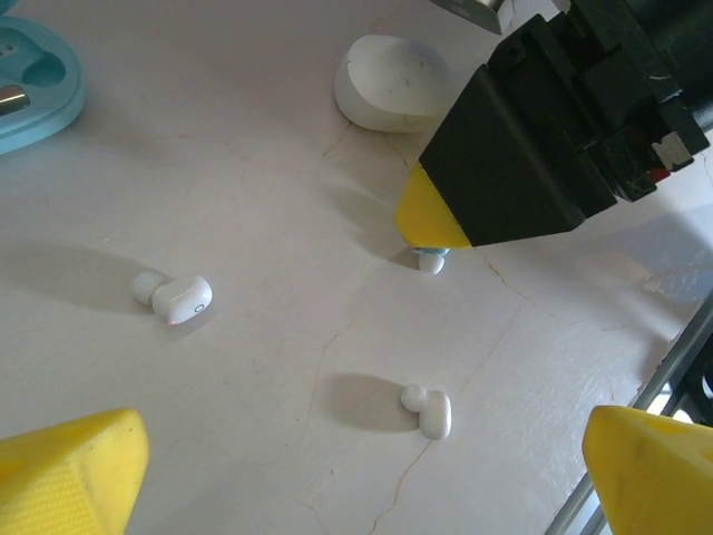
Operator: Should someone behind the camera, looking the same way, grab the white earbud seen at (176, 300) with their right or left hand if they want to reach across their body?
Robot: right
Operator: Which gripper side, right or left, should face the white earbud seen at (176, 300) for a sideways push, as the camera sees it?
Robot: left
